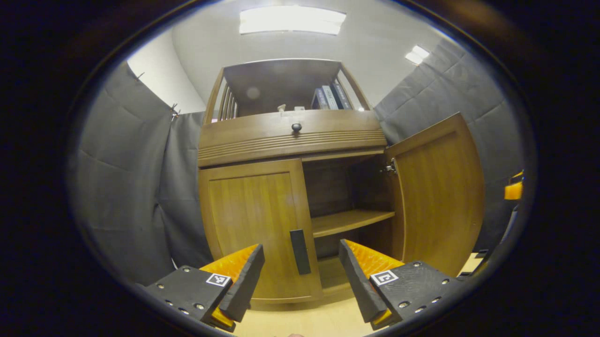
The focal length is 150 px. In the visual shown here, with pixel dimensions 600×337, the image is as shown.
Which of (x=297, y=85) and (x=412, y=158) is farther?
(x=297, y=85)

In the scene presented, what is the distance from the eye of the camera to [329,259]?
66.0 centimetres

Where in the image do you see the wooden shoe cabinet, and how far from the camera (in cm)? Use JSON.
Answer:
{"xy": [290, 140], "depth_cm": 40.2}

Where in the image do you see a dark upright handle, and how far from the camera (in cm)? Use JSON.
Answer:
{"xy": [300, 252], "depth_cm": 30.6}

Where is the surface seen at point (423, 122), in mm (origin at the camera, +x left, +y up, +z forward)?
(-1011, 443, 852)

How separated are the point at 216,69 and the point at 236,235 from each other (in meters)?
2.646

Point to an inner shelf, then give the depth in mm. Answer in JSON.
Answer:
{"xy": [349, 220], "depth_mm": 466}

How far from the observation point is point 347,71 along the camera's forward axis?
57.5 centimetres

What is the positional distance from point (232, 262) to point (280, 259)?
278 millimetres

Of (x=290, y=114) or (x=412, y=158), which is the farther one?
(x=290, y=114)

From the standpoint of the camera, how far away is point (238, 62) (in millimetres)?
1454

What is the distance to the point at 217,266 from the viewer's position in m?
0.085

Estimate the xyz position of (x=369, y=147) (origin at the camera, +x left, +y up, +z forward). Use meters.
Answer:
(-0.222, 0.084, 0.431)

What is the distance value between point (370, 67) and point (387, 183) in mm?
2060

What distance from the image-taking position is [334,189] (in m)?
0.739

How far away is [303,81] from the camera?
0.722m

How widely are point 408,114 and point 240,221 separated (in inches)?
56.52

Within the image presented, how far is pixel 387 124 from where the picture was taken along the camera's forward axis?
1245 millimetres

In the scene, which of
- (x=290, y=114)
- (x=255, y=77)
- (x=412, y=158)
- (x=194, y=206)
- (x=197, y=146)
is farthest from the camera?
(x=197, y=146)

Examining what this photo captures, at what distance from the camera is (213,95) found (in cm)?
46.7
